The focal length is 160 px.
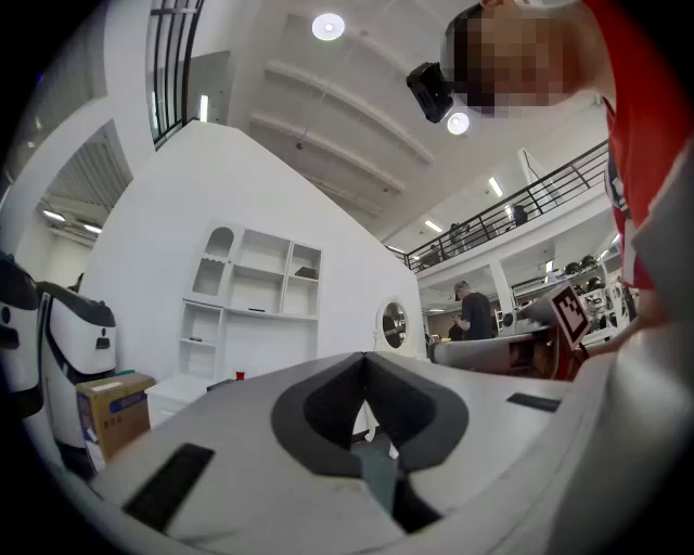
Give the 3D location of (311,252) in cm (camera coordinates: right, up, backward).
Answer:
(-34.5, 20.6, -145.7)

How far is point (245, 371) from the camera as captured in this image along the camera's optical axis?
100.0 centimetres

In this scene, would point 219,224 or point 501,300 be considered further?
point 501,300

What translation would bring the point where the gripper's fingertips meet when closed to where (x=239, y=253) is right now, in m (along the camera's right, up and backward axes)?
(-0.854, 0.218, -0.999)

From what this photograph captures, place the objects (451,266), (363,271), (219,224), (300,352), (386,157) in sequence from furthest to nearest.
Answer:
(386,157), (451,266), (363,271), (300,352), (219,224)

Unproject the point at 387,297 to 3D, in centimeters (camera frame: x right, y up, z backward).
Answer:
(48.3, -29.4, -204.4)

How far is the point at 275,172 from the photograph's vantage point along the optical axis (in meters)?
1.78

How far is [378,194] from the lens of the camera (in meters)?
6.23

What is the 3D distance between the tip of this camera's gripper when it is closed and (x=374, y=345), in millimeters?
1736

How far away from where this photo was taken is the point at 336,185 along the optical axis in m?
5.81

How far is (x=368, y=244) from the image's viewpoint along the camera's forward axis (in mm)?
2223

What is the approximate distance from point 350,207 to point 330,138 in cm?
264.4

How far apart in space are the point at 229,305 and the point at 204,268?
0.34 m

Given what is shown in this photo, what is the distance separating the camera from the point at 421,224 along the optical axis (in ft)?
20.41

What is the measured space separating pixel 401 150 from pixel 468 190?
8.670 feet

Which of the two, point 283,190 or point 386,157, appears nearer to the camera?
point 283,190

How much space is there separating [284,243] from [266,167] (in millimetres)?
1260

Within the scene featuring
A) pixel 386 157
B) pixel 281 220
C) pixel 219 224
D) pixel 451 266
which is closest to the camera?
pixel 219 224

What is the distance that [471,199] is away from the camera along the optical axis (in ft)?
15.62

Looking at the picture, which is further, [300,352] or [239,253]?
[300,352]

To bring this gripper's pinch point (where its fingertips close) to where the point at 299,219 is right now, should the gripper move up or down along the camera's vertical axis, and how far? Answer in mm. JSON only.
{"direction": "up", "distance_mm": 673}

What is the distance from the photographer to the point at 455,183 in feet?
13.78

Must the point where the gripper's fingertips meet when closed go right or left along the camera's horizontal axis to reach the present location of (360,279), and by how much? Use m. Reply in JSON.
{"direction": "right", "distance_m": 0.119}

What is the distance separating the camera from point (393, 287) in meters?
2.18

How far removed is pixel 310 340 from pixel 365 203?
6220 millimetres

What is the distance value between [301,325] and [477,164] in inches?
240.90

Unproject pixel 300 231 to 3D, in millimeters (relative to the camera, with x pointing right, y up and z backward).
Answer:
(-526, 466, -1693)
